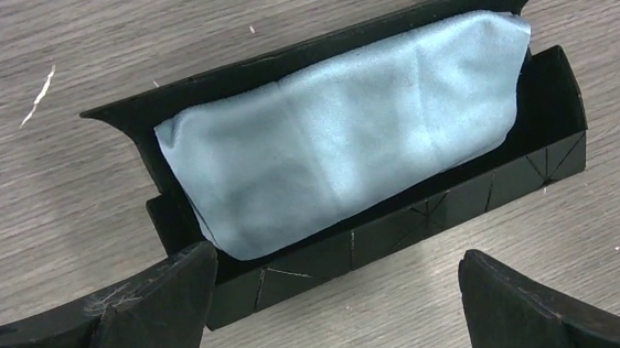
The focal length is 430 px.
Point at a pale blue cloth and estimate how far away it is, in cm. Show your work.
Pixel: (278, 161)
Opposite edges: (188, 195), (516, 79)
Size in the image = √((516 - 188)² + (195 - 79)²) = 348 px
True size ≈ 13.7 cm
Distance from the camera = focal length × true size / size in the image = 430 × 13.7 / 348 = 16.9 cm
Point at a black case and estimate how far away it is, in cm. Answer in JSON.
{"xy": [543, 152], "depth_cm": 16.3}
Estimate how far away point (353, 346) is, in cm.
19.2
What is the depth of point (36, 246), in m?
0.164
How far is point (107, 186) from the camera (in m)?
0.166
